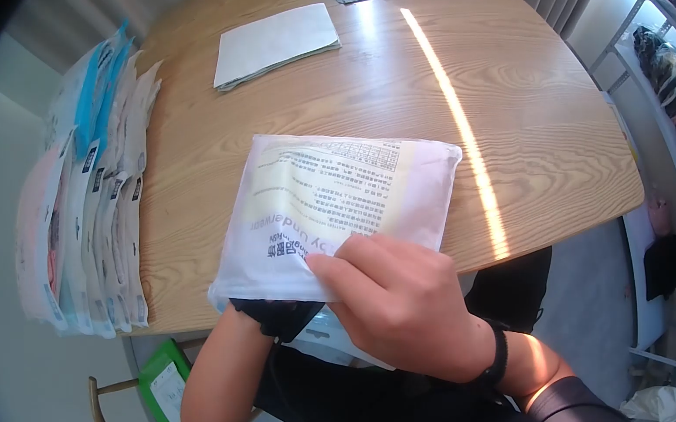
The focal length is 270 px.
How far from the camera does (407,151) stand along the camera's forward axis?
0.277m

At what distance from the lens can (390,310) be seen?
0.133m

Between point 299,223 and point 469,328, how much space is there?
0.153m

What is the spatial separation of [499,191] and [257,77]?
17.49 inches

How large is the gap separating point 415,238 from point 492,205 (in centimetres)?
14.8

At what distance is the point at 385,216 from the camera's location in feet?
0.765

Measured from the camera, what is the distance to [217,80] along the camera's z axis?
44.2 centimetres

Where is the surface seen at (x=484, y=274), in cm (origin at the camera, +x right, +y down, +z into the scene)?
(39.2, 16.6, 62.7)

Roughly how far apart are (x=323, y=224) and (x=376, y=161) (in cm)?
8.8

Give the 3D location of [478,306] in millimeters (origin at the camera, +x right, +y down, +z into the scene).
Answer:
(390, 262, 640)

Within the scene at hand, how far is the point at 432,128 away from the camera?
1.145ft

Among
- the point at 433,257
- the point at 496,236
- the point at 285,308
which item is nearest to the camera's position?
the point at 433,257

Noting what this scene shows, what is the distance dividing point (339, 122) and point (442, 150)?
15.9cm

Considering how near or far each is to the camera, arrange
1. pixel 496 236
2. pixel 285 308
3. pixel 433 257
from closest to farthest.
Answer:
1. pixel 433 257
2. pixel 285 308
3. pixel 496 236

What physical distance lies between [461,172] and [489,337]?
0.223 metres

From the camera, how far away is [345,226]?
0.743 feet

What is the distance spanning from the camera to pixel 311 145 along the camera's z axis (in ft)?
0.913

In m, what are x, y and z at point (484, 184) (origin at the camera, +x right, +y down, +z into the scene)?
(0.192, -0.038, 0.317)

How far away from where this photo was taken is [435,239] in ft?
0.837

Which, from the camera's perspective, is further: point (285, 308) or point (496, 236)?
point (496, 236)

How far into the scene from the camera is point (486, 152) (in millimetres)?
327
